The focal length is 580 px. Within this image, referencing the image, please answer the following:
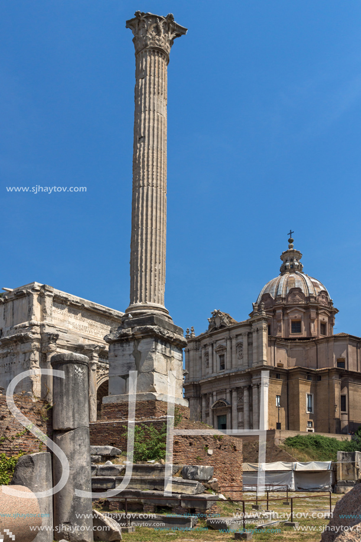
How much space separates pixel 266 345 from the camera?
55531mm

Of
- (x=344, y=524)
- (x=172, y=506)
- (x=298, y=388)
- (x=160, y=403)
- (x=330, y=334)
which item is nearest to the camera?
(x=344, y=524)

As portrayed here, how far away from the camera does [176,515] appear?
10.1 m

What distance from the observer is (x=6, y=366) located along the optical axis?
34.9 meters

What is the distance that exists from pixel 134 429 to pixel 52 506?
4.54 meters

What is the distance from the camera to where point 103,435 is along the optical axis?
12852 mm

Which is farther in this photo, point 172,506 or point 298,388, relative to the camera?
point 298,388

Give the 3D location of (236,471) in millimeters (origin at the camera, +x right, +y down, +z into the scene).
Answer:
(1310, 4737, 13750)

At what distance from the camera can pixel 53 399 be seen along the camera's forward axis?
8914 mm

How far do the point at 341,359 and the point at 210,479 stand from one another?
160 feet

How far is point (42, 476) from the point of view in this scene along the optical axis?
7.84 metres

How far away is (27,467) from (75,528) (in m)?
1.18

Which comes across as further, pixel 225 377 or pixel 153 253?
pixel 225 377

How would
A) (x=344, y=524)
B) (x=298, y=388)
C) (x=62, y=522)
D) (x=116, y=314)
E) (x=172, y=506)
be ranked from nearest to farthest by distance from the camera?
(x=344, y=524) → (x=62, y=522) → (x=172, y=506) → (x=116, y=314) → (x=298, y=388)

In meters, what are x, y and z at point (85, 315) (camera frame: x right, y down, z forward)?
(-6.04, 2.81, 37.03)

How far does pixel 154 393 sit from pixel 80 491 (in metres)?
4.53

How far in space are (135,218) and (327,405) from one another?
1747 inches

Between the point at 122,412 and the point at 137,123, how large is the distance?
300 inches

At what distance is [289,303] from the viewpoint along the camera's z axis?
216 ft

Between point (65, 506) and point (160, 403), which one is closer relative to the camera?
point (65, 506)

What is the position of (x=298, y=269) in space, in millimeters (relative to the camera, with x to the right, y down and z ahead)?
(14593, -147, 72375)

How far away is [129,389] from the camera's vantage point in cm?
1323

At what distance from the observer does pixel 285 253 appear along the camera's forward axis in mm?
74062
